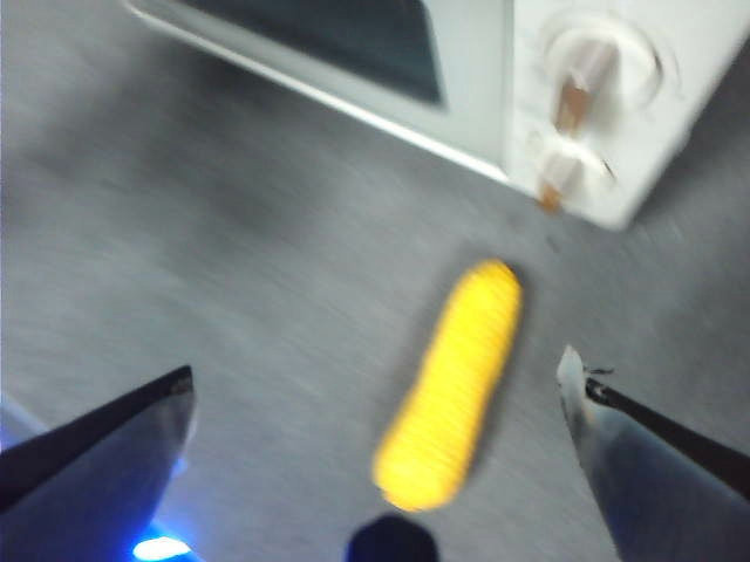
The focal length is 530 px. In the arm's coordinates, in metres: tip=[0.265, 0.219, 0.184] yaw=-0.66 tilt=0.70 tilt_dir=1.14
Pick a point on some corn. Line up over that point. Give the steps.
Corn: pixel (451, 388)
Where the gripper would land: (434, 415)
Error right in the picture ≈ 0.010 m
Error up in the picture ≈ 0.014 m
Picture right, in the arm's axes = (cos(yaw), sin(yaw)) = (cos(-0.66), sin(-0.66)) = (0.790, -0.613)
Picture up, in the arm's axes = (-sin(yaw), cos(yaw)) = (0.613, 0.790)
Move = error right × picture right + error up × picture up = 0.010 × (0.790, -0.613) + 0.014 × (0.613, 0.790) = (0.016, 0.005) m
New position = tip + move = (0.265, 0.219) + (0.016, 0.005) = (0.281, 0.224) m
Distance to move = √(0.016² + 0.005²) = 0.017 m
Already lined up (within 0.02 m)? 0.017 < 0.02, so yes
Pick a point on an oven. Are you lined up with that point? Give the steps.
Oven: pixel (563, 70)
Where the gripper would land: (434, 415)
Error right in the picture ≈ 0.051 m
Error up in the picture ≈ 0.091 m
Picture right, in the arm's axes = (cos(yaw), sin(yaw)) = (cos(-0.66), sin(-0.66)) = (0.790, -0.613)
Picture up, in the arm's axes = (-sin(yaw), cos(yaw)) = (0.613, 0.790)
Move = error right × picture right + error up × picture up = 0.051 × (0.790, -0.613) + 0.091 × (0.613, 0.790) = (0.096, 0.041) m
New position = tip + move = (0.265, 0.219) + (0.096, 0.041) = (0.361, 0.260) m
Distance to move = √(0.096² + 0.041²) = 0.104 m
Lined up (within 0.02 m)? 0.104 ≥ 0.02, so no
